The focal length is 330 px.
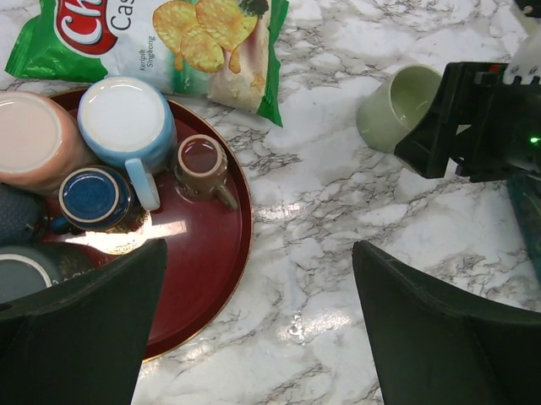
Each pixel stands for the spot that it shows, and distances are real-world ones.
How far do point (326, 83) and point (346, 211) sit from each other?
0.18m

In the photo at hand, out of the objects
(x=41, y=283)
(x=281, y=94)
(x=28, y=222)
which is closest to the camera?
(x=41, y=283)

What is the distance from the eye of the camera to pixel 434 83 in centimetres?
39.8

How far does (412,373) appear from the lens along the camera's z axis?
0.285 feet

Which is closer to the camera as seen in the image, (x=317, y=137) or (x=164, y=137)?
(x=164, y=137)

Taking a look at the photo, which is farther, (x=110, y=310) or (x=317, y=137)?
(x=317, y=137)

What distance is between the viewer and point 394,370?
0.10m

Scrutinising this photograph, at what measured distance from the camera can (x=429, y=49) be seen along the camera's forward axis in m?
0.50

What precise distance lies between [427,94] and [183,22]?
0.992 feet

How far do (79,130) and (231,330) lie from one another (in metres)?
0.27

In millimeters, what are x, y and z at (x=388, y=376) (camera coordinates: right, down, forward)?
(37, 55, 105)

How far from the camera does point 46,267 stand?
0.28 m

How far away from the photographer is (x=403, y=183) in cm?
46.3

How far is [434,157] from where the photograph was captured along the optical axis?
297mm

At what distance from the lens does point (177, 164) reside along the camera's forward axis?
0.32m

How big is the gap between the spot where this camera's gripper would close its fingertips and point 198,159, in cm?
18.9

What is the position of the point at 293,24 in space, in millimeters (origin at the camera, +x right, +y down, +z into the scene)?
(29, -251, 453)

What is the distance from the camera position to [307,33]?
45.7 cm

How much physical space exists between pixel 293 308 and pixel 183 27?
337 millimetres

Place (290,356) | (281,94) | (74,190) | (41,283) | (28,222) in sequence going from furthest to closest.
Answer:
(281,94), (290,356), (28,222), (74,190), (41,283)

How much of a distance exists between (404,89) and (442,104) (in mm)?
163

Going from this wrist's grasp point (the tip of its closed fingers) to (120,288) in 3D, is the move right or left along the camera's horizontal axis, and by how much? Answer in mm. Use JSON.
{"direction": "left", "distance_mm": 42}

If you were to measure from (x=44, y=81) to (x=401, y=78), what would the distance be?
42.1 centimetres

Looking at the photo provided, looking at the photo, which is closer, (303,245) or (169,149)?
(169,149)

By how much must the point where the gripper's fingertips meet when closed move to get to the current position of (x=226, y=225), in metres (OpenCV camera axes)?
(-0.050, 0.004, 0.249)

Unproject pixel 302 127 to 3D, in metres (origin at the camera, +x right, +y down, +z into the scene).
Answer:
(0.039, -0.105, 0.439)

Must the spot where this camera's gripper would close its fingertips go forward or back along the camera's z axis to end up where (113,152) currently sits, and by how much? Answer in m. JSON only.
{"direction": "forward", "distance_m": 0.148}
